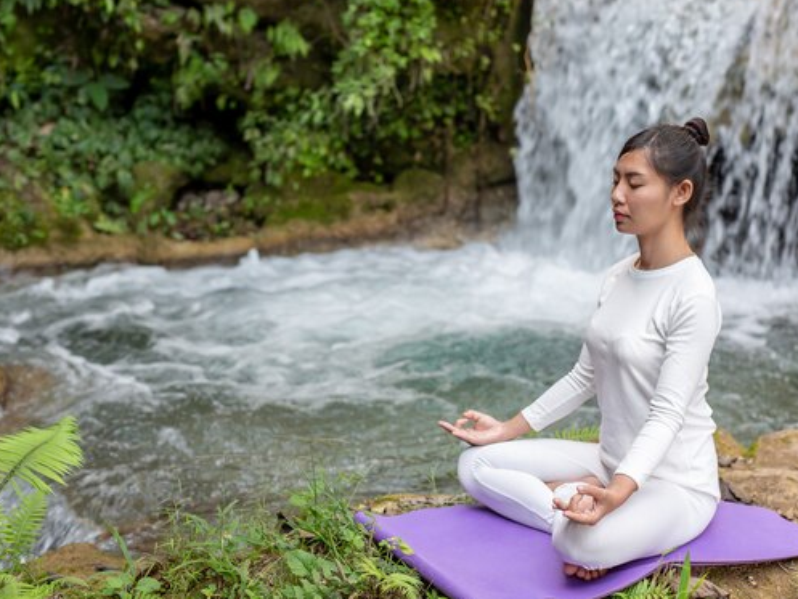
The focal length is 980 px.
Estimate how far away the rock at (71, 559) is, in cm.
378.8
